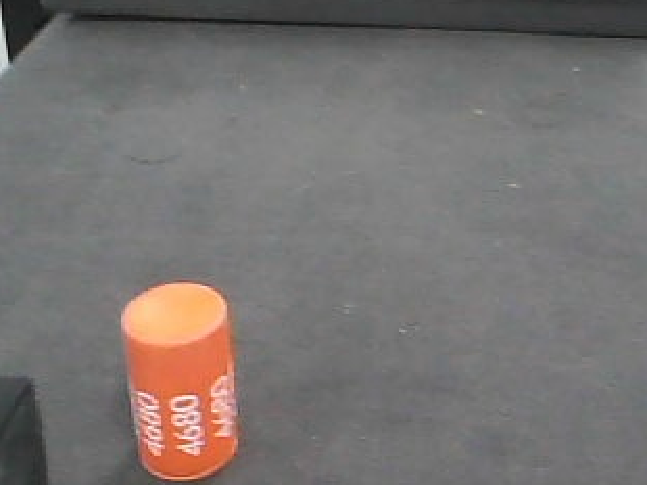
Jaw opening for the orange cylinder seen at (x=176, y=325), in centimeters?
Somewhere near 4.3 centimeters.

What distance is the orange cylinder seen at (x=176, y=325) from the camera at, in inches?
Close to 17.3 inches.

